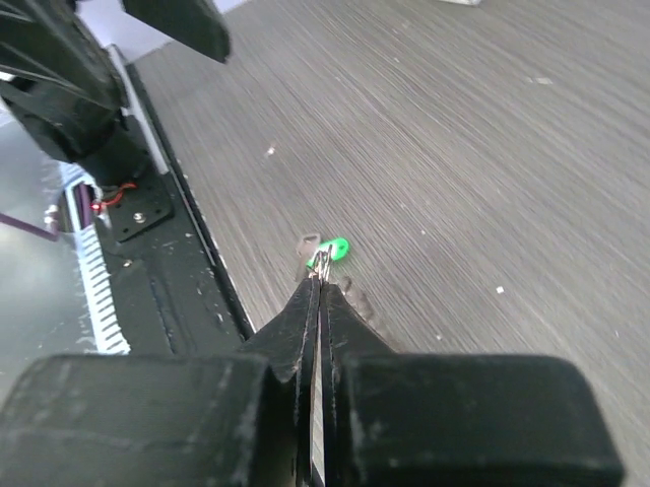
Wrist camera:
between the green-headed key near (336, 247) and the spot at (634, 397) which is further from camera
The green-headed key near (336, 247).
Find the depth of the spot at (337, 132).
43.4 centimetres.
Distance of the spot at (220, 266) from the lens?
38.7 centimetres.
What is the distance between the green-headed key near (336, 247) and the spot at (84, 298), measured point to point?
26.5 centimetres.
